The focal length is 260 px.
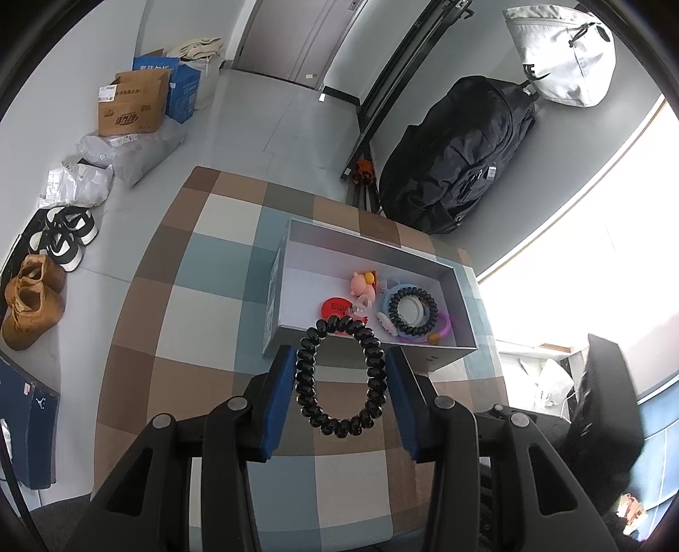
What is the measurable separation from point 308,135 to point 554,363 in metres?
1.930

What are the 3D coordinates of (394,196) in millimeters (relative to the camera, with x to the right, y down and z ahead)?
(134, -223, 590)

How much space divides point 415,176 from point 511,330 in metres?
0.650

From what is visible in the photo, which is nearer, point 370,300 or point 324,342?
point 324,342

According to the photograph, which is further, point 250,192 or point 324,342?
point 250,192

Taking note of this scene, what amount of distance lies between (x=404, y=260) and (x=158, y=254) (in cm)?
23.6

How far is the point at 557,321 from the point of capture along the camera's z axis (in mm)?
743

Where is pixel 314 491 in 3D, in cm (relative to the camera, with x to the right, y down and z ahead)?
(-1.8, 15.2, 15.3)

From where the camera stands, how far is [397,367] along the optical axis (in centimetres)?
9.9

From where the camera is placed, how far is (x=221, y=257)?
22.5cm

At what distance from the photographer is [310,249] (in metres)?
0.233

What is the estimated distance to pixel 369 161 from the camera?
120.9cm

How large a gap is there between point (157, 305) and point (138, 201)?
771 millimetres

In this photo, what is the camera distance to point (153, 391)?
0.143 meters

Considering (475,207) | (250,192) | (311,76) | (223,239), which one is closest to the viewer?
(223,239)

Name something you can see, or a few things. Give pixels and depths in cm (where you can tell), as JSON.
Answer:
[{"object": "black spiral hair tie", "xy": [340, 378]}, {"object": "grey open box", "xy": [369, 251], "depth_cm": 24.0}, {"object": "black backpack", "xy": [458, 157], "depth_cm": 42.8}, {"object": "purple ring", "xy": [447, 325]}]

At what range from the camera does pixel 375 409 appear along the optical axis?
0.105 meters

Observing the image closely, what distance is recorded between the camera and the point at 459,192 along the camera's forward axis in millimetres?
479
